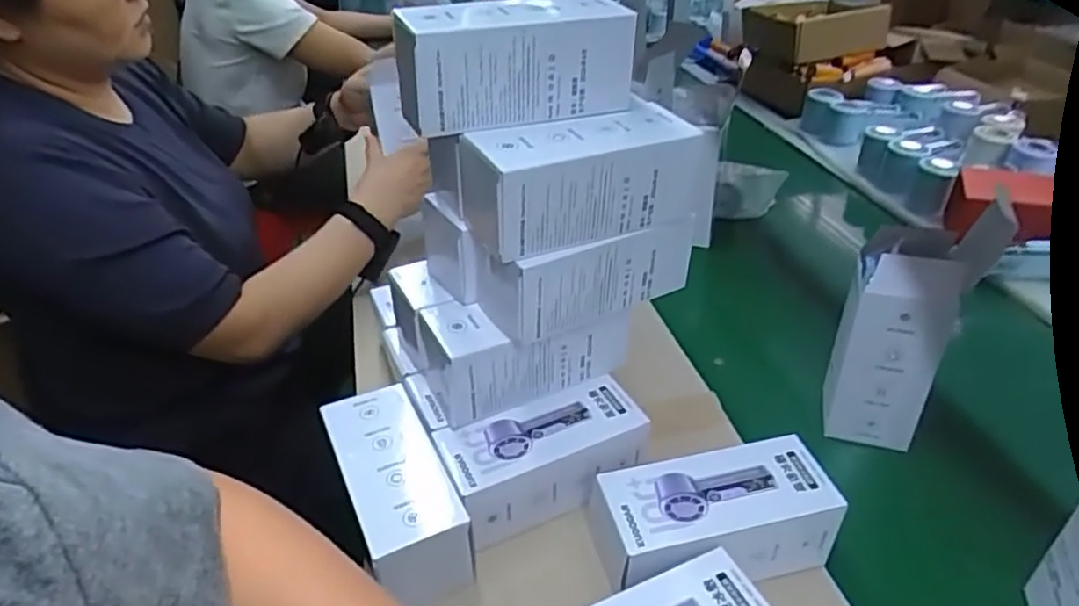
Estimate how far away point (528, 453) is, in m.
0.531
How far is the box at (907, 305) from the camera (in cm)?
58.5
